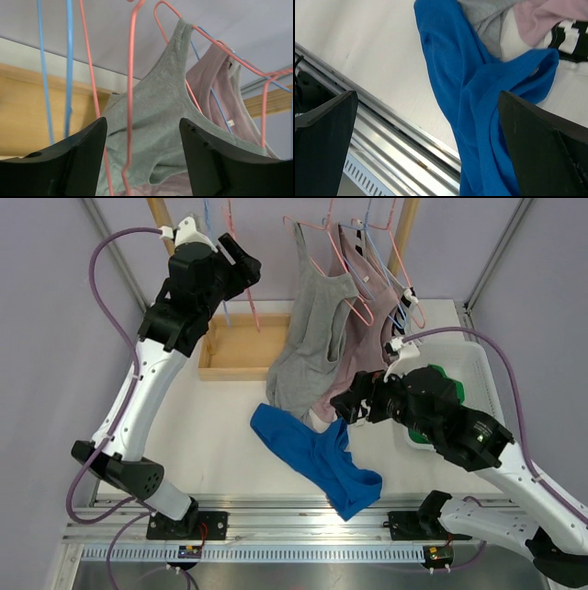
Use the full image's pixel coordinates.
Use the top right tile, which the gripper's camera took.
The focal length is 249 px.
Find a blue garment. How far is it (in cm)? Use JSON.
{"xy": [459, 55], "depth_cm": 37.8}
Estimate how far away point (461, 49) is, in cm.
37.5
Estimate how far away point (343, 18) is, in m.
0.593
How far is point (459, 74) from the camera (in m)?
0.375
